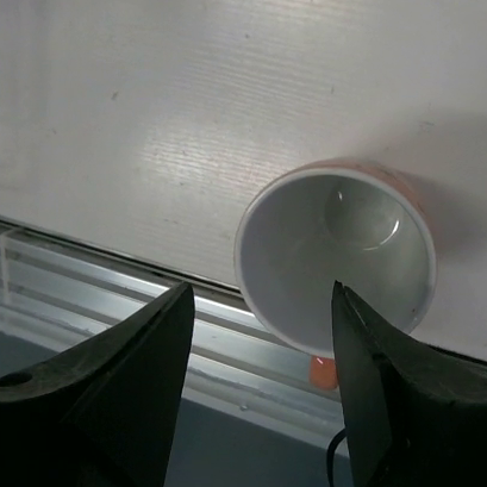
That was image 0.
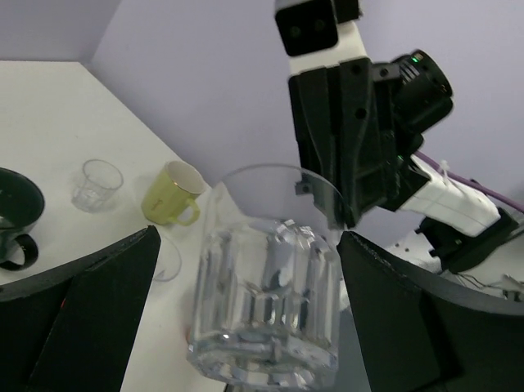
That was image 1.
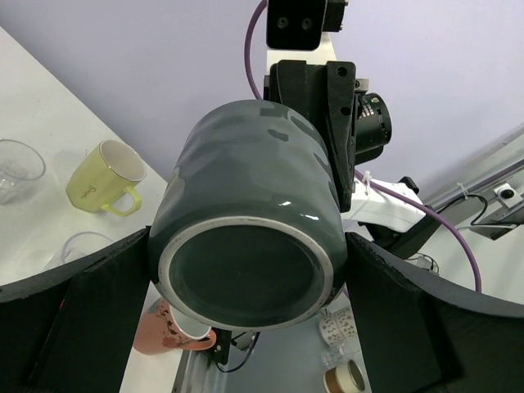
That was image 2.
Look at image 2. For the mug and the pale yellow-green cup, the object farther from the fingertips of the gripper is the pale yellow-green cup.
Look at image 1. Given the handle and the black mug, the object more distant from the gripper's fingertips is the black mug.
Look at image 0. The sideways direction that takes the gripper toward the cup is right.
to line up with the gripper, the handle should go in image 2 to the right.
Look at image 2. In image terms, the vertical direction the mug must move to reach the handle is up.
